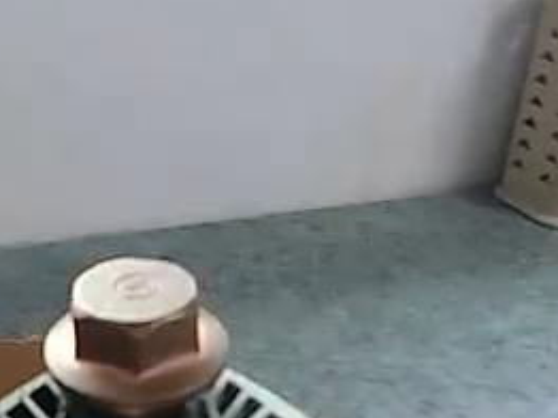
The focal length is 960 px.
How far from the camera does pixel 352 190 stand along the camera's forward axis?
684mm

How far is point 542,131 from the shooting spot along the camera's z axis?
70.1cm

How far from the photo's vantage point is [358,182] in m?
0.683

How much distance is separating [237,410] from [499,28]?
2.014 ft

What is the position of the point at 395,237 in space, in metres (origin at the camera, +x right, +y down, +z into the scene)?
(0.076, 0.019, 0.649)

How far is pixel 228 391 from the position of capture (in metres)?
0.116

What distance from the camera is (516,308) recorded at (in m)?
0.589

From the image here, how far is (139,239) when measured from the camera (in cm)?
58.7

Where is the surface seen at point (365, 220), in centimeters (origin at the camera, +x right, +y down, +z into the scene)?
(5.8, 0.8, 66.6)

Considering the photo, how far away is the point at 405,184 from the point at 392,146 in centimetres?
3.8

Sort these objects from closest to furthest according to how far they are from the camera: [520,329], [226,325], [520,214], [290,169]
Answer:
1. [226,325]
2. [520,329]
3. [290,169]
4. [520,214]

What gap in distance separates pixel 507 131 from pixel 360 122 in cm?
14.0

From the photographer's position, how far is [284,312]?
0.539m

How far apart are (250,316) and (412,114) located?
0.223m

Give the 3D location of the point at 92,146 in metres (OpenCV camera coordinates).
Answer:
(-0.109, -0.037, 0.556)

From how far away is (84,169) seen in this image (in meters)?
0.560

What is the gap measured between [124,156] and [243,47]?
9.7cm

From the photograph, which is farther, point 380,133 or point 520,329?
point 380,133

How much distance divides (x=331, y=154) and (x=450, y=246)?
0.099m

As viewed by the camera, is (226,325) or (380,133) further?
(380,133)

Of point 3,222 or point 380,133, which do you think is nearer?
point 3,222

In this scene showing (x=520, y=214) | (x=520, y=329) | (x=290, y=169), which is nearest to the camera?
(x=520, y=329)

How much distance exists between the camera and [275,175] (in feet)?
2.100
